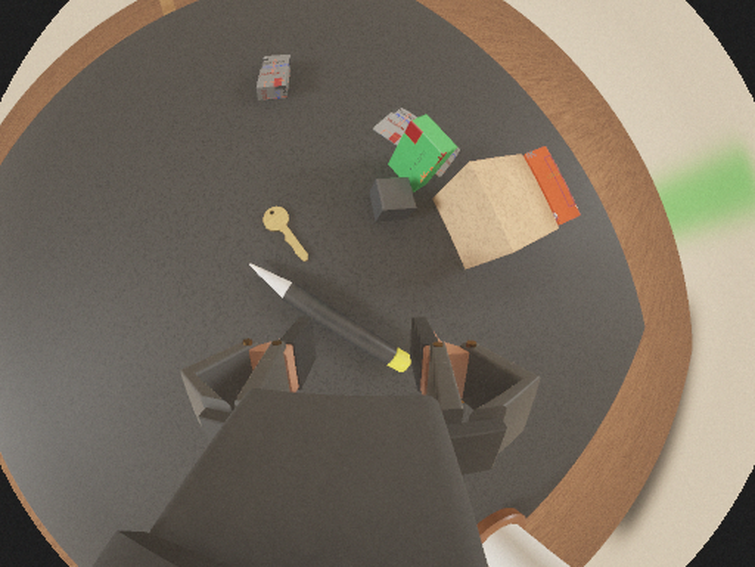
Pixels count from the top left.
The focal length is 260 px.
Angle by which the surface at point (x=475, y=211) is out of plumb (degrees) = 0
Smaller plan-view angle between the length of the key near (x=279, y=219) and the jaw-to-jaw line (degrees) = 42
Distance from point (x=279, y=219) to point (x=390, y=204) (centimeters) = 9.0
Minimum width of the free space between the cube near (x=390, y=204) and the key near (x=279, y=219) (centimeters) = 6.3
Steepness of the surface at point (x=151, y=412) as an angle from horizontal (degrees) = 0
